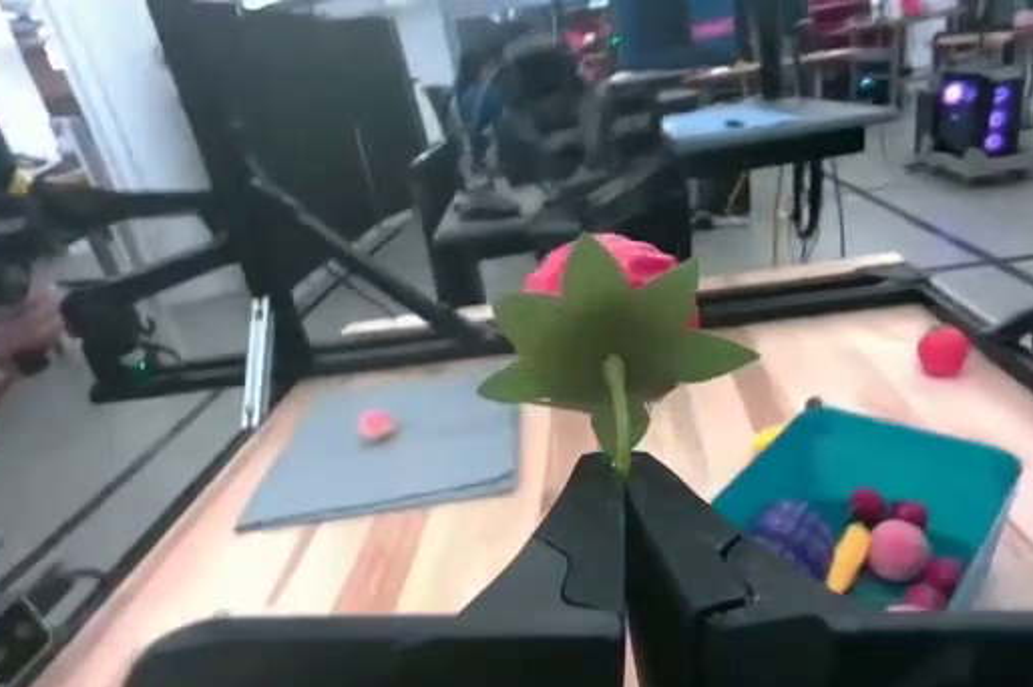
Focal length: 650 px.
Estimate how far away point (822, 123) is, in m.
1.069
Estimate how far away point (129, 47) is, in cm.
338.5
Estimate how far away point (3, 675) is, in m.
0.393
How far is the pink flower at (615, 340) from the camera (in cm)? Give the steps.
Real size ≈ 3.4 cm
Edge pixels: (543, 405), (697, 267)
Apparent size = √((697 − 543)² + (405 − 267)²) = 207 px
Depth = focal length × real size ÷ apparent size = 650 × 3.4 ÷ 207 = 10.7 cm
